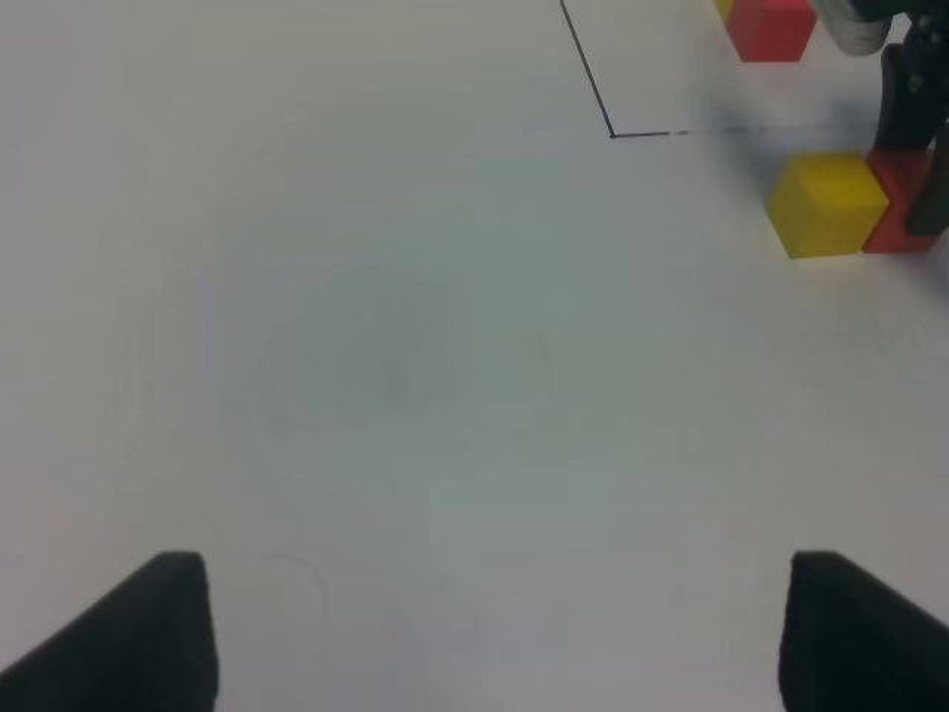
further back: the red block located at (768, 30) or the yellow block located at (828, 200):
the red block
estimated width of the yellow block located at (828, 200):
6 centimetres
